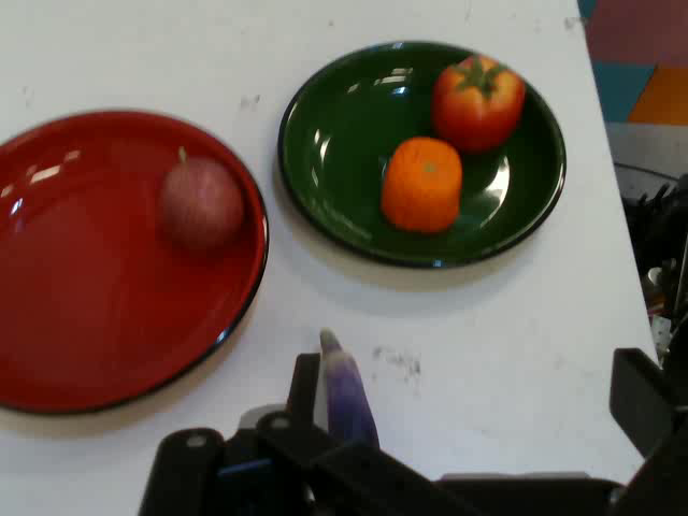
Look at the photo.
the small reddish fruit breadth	6.0 centimeters.
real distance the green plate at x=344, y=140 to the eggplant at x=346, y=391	23.4 centimeters.
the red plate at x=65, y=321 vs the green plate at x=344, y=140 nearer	The red plate.
